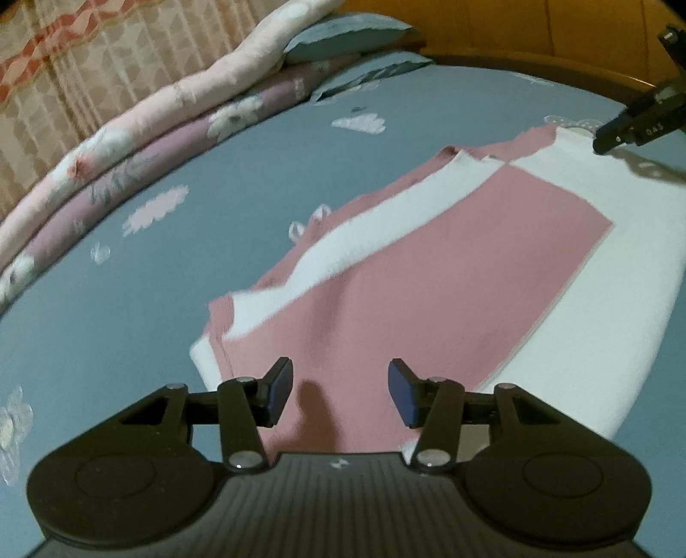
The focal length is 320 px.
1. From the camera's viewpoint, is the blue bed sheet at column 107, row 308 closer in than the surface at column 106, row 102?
Yes
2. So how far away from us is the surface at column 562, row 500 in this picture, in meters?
0.04 m
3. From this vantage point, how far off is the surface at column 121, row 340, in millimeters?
275 mm
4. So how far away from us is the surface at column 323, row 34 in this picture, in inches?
26 in
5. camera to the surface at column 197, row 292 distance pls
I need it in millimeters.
291 mm
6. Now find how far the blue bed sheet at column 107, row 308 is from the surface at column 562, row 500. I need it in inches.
17 in
